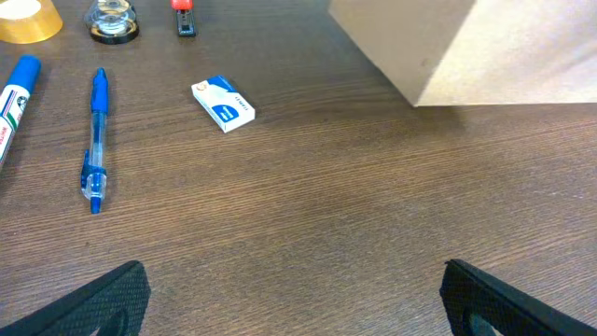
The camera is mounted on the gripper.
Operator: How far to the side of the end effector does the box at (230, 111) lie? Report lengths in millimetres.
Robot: From here, 56 mm left.
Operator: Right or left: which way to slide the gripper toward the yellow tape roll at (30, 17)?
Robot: It's left for the yellow tape roll at (30, 17).
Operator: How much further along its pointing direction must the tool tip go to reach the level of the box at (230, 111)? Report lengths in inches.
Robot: 6.9 in forward.
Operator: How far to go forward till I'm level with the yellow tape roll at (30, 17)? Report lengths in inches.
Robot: About 9.3 in.
